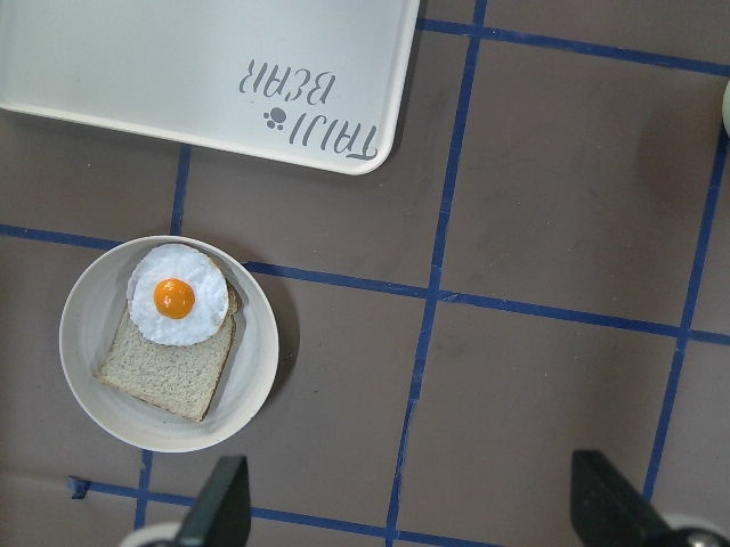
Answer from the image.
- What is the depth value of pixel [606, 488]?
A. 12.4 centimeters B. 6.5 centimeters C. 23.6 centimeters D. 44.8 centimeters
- A
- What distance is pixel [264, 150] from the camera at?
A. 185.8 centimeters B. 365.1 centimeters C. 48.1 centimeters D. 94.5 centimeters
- C
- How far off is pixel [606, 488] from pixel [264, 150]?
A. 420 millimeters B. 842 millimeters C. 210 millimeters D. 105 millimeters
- A
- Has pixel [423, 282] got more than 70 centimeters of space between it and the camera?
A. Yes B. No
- B
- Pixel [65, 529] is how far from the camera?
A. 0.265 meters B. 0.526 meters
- B
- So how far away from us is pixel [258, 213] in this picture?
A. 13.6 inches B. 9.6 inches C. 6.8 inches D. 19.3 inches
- D
